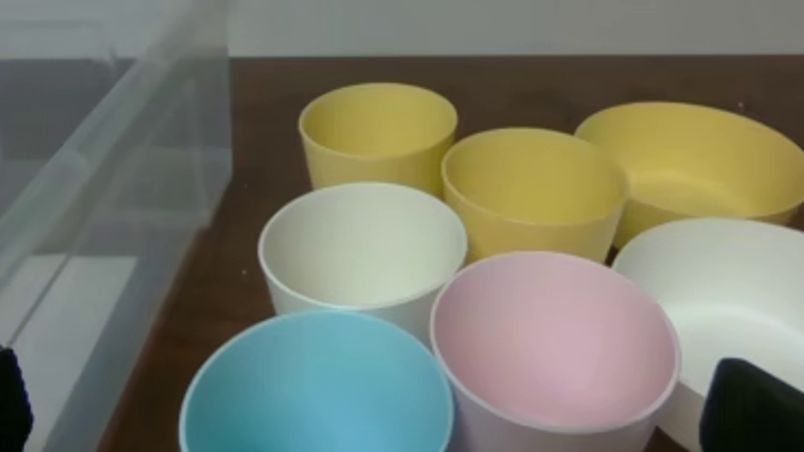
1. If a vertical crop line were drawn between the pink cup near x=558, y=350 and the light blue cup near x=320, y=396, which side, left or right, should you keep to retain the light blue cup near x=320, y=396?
Left.
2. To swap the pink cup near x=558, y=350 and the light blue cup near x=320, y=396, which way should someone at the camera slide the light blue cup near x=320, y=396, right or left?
Right.
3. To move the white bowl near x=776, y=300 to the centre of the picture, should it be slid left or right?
Left.
